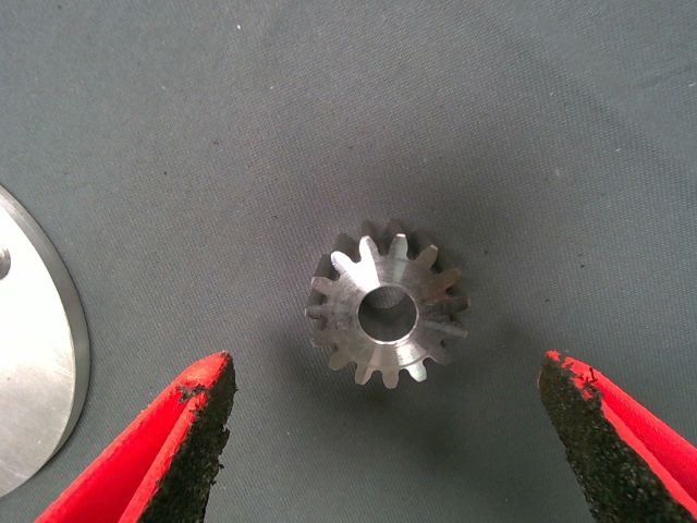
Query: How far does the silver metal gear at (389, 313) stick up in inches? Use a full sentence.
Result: As it sits, the silver metal gear at (389, 313) is 0.8 inches tall.
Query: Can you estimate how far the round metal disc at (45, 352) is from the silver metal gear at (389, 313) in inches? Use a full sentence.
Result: The Euclidean distance from the silver metal gear at (389, 313) to the round metal disc at (45, 352) measures 4.3 inches.
